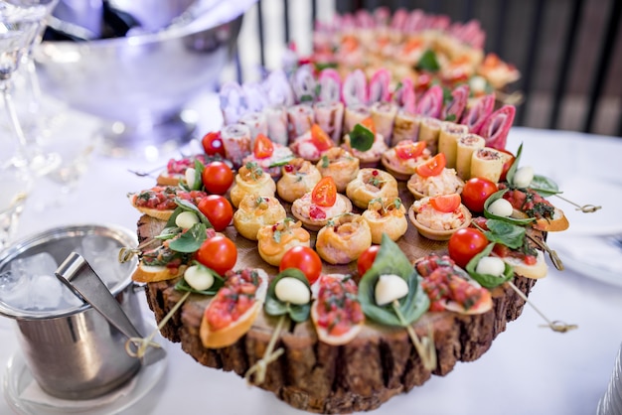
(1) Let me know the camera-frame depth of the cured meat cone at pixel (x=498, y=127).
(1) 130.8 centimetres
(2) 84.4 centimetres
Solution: (2)
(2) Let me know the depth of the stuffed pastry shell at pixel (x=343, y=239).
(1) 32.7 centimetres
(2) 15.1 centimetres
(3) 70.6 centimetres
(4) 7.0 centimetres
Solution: (3)
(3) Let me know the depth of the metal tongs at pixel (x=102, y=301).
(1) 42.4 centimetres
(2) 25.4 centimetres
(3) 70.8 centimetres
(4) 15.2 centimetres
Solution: (3)
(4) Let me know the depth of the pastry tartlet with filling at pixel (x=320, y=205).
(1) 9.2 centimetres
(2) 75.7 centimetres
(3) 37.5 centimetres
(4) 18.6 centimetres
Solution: (2)
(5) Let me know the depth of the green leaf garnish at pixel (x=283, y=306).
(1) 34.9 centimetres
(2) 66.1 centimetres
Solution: (2)
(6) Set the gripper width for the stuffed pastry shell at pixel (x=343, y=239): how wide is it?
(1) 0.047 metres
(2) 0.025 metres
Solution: (1)
